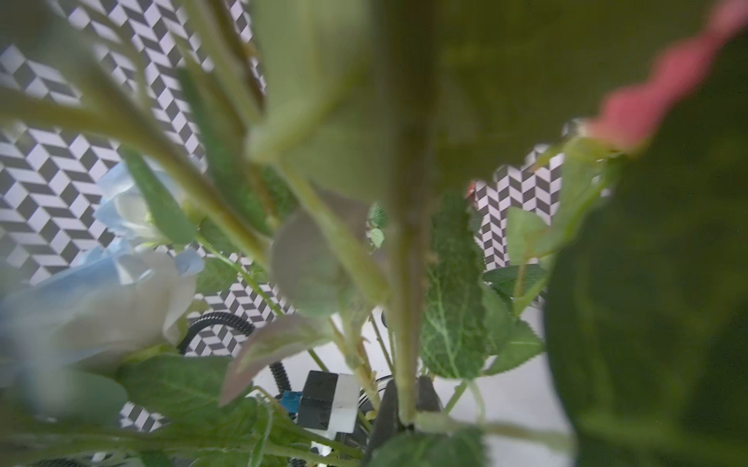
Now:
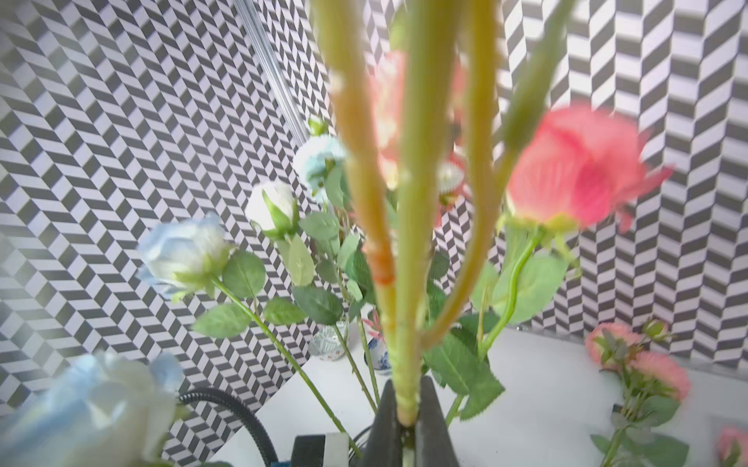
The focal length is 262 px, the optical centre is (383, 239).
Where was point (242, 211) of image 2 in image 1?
hidden
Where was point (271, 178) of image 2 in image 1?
hidden
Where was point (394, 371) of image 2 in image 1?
moved
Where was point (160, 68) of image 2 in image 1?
out of view
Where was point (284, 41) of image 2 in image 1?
out of view
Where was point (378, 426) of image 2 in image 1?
on the gripper
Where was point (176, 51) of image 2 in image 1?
out of view
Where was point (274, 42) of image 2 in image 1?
out of view
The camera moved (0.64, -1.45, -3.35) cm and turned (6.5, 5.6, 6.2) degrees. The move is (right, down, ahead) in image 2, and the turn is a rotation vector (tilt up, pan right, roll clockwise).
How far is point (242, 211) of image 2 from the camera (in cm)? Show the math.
In image 1: hidden, so can't triangulate
Depth by eye ≈ 67.1 cm
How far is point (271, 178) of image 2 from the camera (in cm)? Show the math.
In image 1: hidden, so can't triangulate
Depth by eye ≈ 72.5 cm
